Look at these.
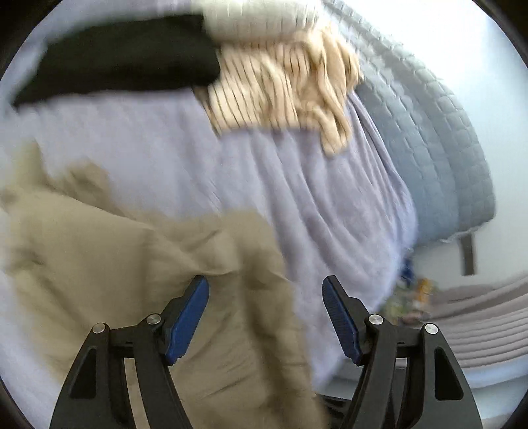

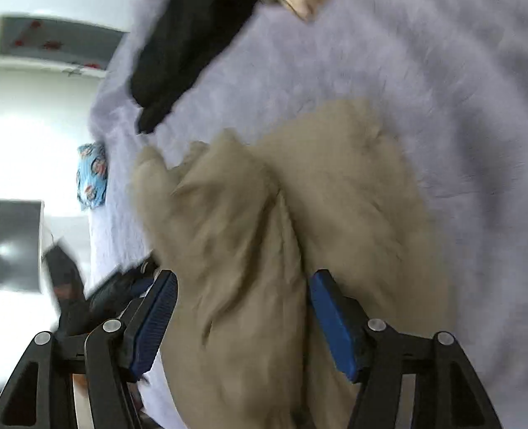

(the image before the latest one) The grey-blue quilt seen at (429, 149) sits 54.1 cm from the camera.
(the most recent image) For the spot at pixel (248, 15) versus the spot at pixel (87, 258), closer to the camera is the spot at pixel (248, 15).
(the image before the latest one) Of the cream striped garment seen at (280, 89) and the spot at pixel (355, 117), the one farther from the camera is the spot at pixel (355, 117).
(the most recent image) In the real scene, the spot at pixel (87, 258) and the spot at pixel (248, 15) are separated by 186.1 cm, point to point.
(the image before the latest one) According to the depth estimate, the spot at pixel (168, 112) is 29.1 cm from the camera.
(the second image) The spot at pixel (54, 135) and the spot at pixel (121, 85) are 140.6 cm apart.
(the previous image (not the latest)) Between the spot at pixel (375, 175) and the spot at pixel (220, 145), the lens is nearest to the spot at pixel (220, 145).
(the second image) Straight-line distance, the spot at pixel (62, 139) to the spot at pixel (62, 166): 24.8 cm.
